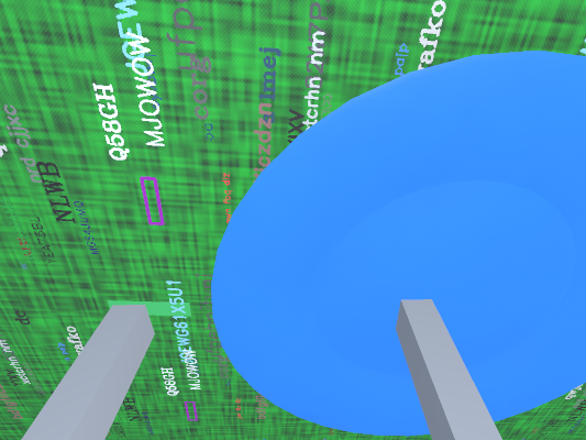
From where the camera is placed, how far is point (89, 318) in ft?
0.658

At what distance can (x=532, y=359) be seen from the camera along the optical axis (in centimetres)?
20.9

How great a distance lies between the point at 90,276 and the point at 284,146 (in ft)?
0.419

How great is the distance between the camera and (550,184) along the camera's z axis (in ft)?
0.485

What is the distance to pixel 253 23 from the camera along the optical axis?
0.123 metres

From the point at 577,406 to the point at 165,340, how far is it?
321mm

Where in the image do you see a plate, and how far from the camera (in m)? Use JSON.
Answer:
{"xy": [459, 224], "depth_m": 0.162}

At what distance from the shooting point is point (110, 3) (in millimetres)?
121

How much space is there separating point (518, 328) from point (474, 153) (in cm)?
13.2

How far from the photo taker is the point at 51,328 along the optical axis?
20.5cm

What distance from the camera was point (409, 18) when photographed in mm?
121

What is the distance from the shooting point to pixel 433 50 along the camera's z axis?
0.126 meters

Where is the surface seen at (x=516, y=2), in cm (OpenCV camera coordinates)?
(8.2, -8.0, 11.8)

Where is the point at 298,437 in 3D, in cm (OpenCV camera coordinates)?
(0.5, 18.0, 27.2)
